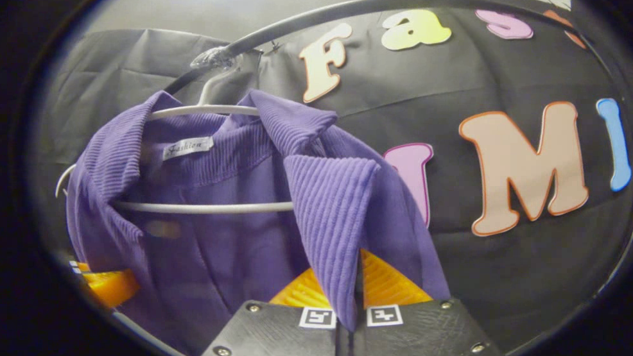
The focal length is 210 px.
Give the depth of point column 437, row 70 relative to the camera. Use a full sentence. Seen from the camera, point column 437, row 70 lies at a depth of 38.3 centimeters.
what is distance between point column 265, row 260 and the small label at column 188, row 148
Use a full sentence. The 3D distance between point column 265, row 260 and the small label at column 188, row 148 comes to 13.2 centimeters.
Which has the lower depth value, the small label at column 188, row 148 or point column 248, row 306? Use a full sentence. From the camera's viewpoint, the closer of the small label at column 188, row 148 and point column 248, row 306 is point column 248, row 306.
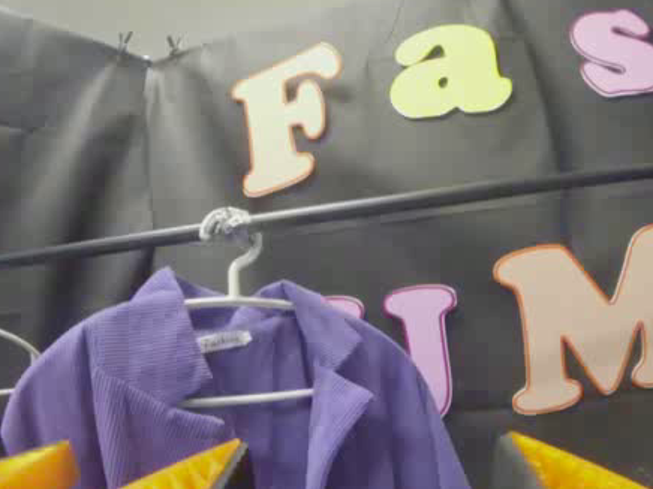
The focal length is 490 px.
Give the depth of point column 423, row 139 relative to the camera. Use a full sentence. Seen from the camera, point column 423, row 139 lies at a depth of 81.1 centimeters.
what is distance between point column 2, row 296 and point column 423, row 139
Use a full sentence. The 3D distance between point column 2, row 296 and point column 423, row 139 comes to 80.1 centimeters.
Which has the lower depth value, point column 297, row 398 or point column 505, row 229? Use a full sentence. From the camera's viewpoint, the closer of point column 297, row 398 and point column 505, row 229 is point column 297, row 398.
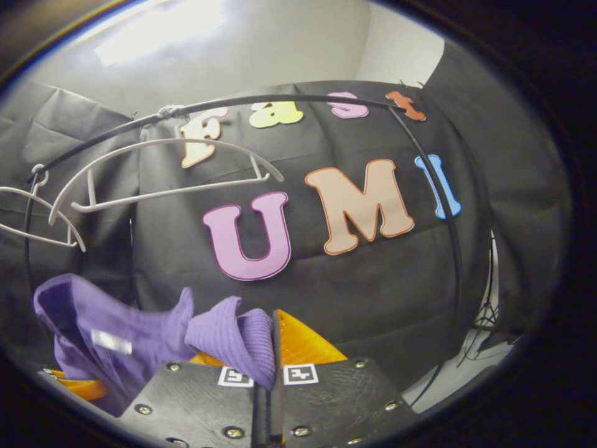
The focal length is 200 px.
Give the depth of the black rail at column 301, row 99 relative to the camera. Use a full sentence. Seen from the camera, the black rail at column 301, row 99 lies at a depth of 30.0 centimeters.
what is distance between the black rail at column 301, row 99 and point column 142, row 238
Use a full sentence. The 3D distance between the black rail at column 301, row 99 and point column 142, row 238 comes to 71.0 centimeters.
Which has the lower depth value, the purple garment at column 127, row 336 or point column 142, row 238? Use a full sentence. From the camera's viewpoint, the closer of the purple garment at column 127, row 336 and point column 142, row 238 is the purple garment at column 127, row 336.
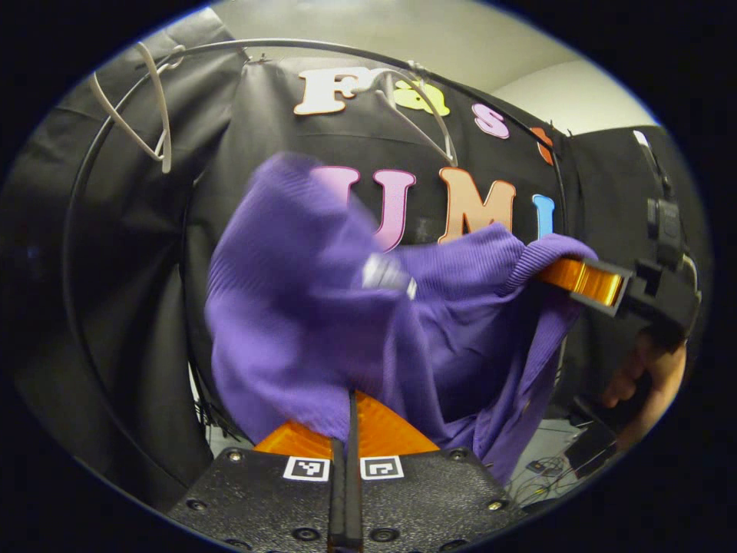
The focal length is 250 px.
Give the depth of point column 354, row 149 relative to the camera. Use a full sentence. Seen from the camera, point column 354, row 149 lies at a depth of 61.5 centimeters.
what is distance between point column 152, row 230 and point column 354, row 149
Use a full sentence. The 3D distance between point column 152, row 230 and point column 354, row 149 comes to 57.7 centimeters.
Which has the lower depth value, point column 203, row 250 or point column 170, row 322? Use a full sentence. From the camera's viewpoint, the closer of point column 203, row 250 and point column 170, row 322 is point column 170, row 322.
